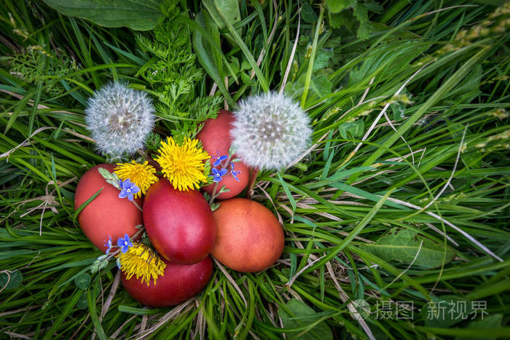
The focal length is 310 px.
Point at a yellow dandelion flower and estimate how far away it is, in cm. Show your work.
Pixel: (183, 163)
Opposite edges: (167, 137), (198, 187)
Span in the image = √((198 - 167)² + (187 - 137)²) = 59 px
True span ≈ 3.5 cm
Distance from the camera = focal length · true span / span in the image = 310 · 3.5 / 59 = 18.4 cm
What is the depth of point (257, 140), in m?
0.18
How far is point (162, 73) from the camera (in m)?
0.20
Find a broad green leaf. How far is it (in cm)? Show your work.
Pixel: (409, 249)
Opposite edges: (363, 244), (454, 255)
Span in the image = √((454 - 363)² + (255 - 244)²) = 92 px
True span ≈ 5.7 cm
Distance from the camera = focal length · true span / span in the image = 310 · 5.7 / 92 = 19.2 cm
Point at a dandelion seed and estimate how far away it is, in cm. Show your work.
Pixel: (269, 131)
Opposite edges: (232, 136), (309, 125)
Span in the image = √((309 - 232)² + (136 - 125)²) = 78 px
True span ≈ 4.6 cm
Distance from the camera = focal length · true span / span in the image = 310 · 4.6 / 78 = 18.3 cm
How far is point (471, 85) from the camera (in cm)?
21.4
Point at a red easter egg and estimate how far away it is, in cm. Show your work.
Pixel: (170, 284)
Opposite edges: (129, 294), (212, 271)
Span in the image = √((212 - 129)² + (294 - 271)²) = 86 px
True span ≈ 5.6 cm
Distance from the camera = focal length · true span / span in the image = 310 · 5.6 / 86 = 20.2 cm
